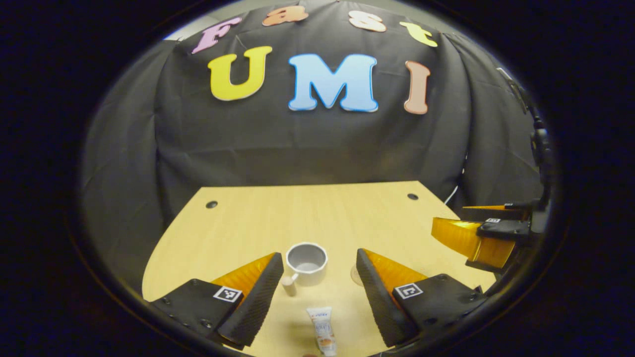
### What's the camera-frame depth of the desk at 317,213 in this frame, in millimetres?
It's roughly 492 millimetres from the lens.

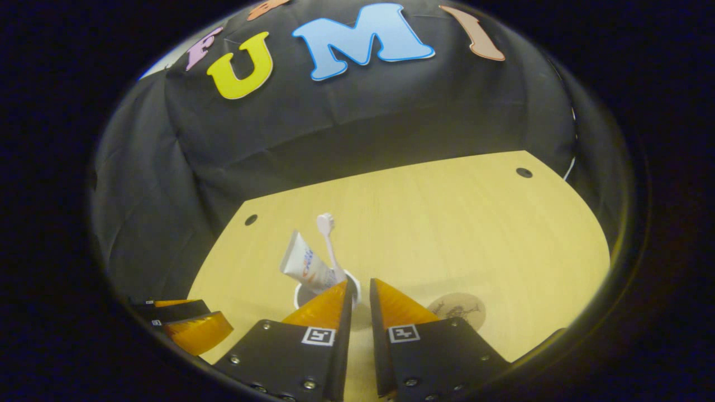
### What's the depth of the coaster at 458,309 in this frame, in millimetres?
It's roughly 173 millimetres from the lens.

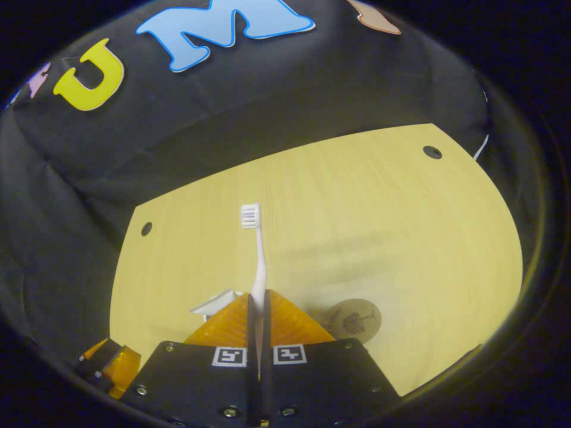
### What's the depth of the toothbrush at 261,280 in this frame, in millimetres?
It's roughly 147 millimetres from the lens.

